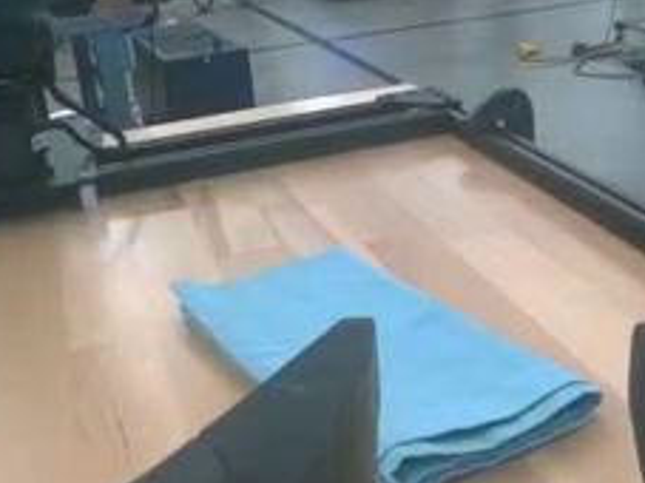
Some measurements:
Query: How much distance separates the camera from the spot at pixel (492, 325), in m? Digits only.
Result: 0.481
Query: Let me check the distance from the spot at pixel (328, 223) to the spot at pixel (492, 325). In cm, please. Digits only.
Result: 19.0
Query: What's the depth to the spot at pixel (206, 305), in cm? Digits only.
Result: 51.3
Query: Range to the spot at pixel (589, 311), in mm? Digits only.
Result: 484
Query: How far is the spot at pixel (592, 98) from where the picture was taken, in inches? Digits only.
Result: 145.5
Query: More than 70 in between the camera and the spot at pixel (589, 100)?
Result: yes
